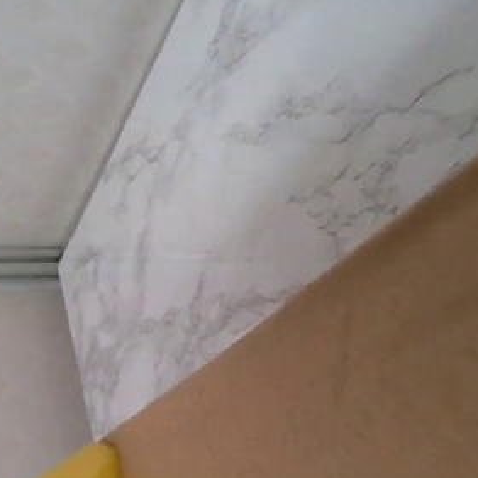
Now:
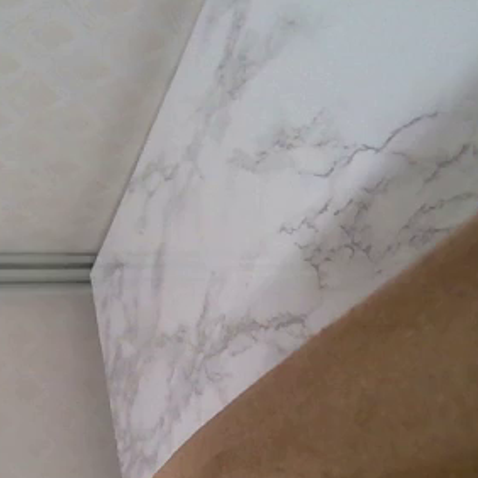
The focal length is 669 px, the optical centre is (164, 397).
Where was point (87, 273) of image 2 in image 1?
[54, 267]
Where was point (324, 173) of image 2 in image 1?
[341, 139]
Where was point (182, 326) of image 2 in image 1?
[171, 309]
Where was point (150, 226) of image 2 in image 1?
[130, 211]
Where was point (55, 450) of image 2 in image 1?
[27, 448]
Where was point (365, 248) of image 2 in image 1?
[390, 209]
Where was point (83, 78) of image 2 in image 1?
[62, 59]
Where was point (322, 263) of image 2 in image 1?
[340, 229]
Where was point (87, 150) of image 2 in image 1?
[60, 135]
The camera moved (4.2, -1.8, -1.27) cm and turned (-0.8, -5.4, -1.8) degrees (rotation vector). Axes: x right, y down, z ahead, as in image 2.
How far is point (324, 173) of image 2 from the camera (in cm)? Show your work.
In image 1: (341, 139)
Lens distortion: small
Corrected for the turn = (341, 139) rotated by (0.8, 5.4, 1.8) degrees = (420, 127)
Shift in x = 420 - 324 = 96 px
Pixels from centre = 420 - 164 = 256 px
Depth = (focal length * move right - pixels from centre * move ahead) / shift = (669 * 4.2 - 256 * (-1.27)) / 96 = (2809.8 - (-325.12)) / 96 = 3134.92 / 96 = 32.7 cm
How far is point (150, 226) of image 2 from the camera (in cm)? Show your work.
In image 1: (130, 211)
Lens distortion: small
Corrected for the turn = (130, 211) rotated by (0.8, 5.4, 1.8) degrees = (199, 201)
Shift in x = 199 - 150 = 49 px
Pixels from centre = 199 - 164 = 35 px
Depth = (focal length * move right - pixels from centre * move ahead) / shift = (669 * 4.2 - 35 * (-1.27)) / 49 = (2809.8 - (-44.45)) / 49 = 2854.25 / 49 = 58.2 cm
